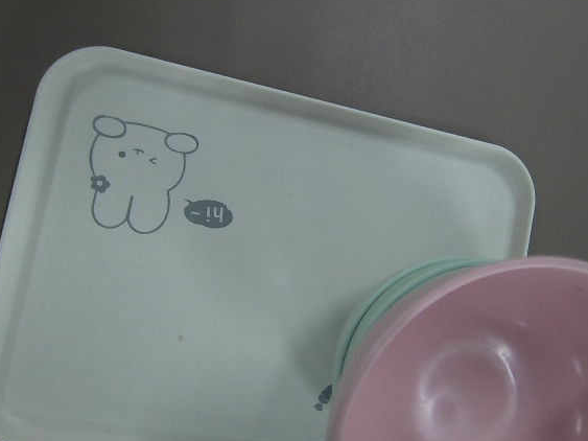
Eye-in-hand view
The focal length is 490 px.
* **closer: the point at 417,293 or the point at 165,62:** the point at 417,293
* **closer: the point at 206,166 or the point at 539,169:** the point at 206,166
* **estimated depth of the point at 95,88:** 275 millimeters
